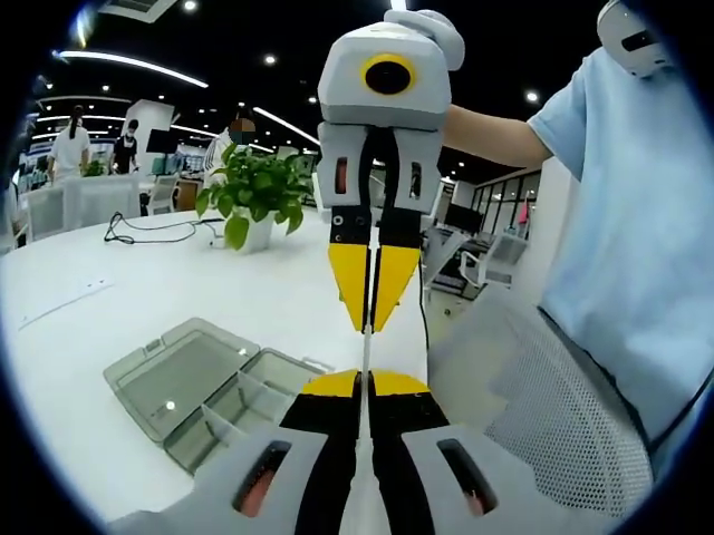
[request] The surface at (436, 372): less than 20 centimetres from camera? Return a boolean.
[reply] false
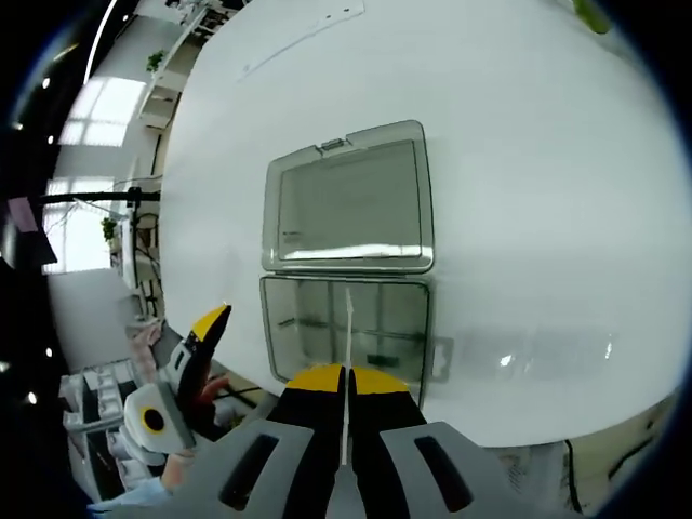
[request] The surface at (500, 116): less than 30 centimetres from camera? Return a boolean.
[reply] true
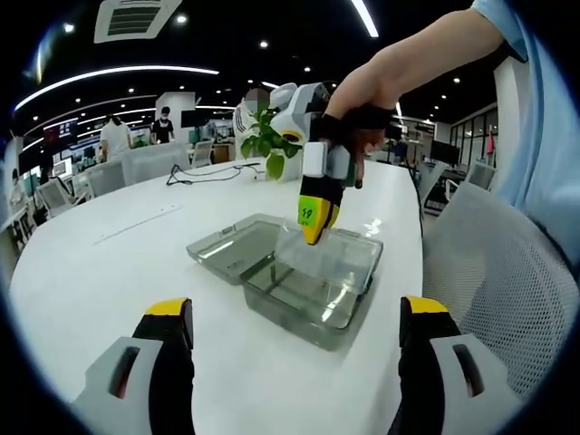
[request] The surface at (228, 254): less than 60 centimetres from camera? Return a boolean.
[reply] true
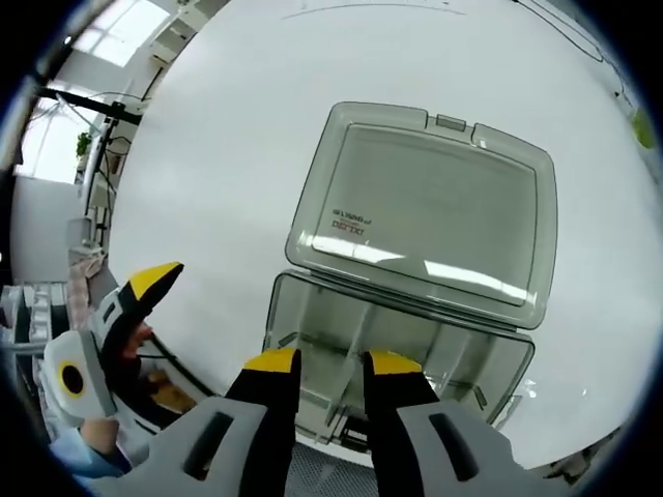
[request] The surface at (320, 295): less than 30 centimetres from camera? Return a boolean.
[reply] true
